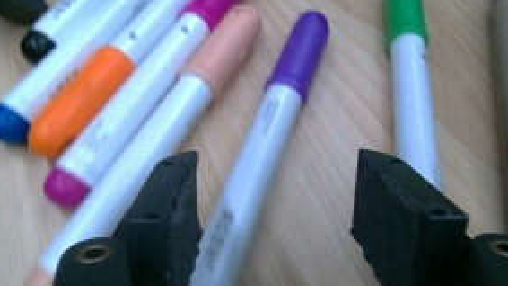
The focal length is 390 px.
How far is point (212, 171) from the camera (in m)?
0.143
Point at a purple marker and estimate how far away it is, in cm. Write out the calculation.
Location: (230, 229)
Endpoints: (233, 166), (272, 181)
Span in the image = √((272 − 233)² + (181 − 166)²) = 42 px
Actual span ≈ 1.4 cm
Distance = focal length × actual span ÷ span in the image = 390 × 1.4 ÷ 42 = 13.0 cm
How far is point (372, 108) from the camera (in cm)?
16.2
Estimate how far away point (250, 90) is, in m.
0.162
